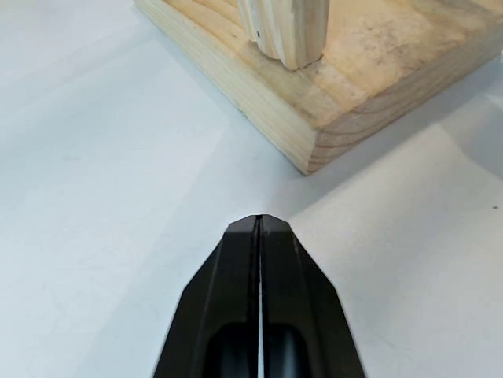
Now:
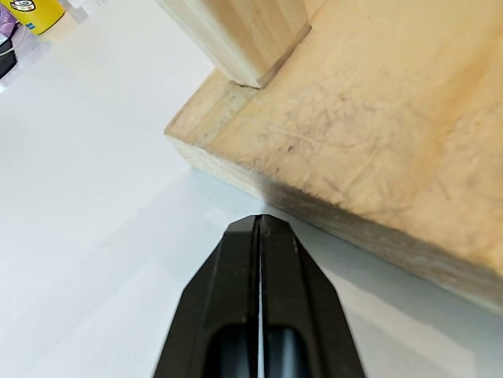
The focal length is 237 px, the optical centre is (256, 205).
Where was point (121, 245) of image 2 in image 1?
[93, 162]
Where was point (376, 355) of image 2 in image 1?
[299, 223]
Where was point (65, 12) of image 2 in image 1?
out of view
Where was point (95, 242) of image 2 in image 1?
[65, 160]
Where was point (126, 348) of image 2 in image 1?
[99, 235]
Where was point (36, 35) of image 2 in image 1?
out of view
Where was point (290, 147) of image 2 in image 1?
moved
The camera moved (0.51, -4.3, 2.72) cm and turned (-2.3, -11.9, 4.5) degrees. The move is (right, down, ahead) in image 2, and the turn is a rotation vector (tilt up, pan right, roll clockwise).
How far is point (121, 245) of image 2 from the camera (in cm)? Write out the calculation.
In image 1: (93, 162)
Lens distortion: small
Without the rotation = (93, 162) rotated by (2.3, 11.9, -4.5) degrees = (154, 167)
Disparity in y = 167 - 245 = -78 px
Pixels from centre = 167 - 205 = -38 px
Depth = (focal length · move down - pixels from centre · move ahead) / disparity = (237 · (-4.3) - (-38) · 2.72) / (-78) = (-1019.1 - (-103.36)) / (-78) = -915.74 / (-78) = 11.7 cm
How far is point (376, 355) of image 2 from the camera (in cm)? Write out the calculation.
In image 1: (299, 223)
Lens distortion: small
Without the rotation = (299, 223) rotated by (2.3, 11.9, -4.5) degrees = (353, 209)
Disparity in y = 209 - 355 = -146 px
Pixels from centre = 209 - 205 = 4 px
Depth = (focal length · move down - pixels from centre · move ahead) / disparity = (237 · (-4.3) - 4 · 2.72) / (-146) = (-1019.1 - 10.88) / (-146) = -1029.98 / (-146) = 7.1 cm
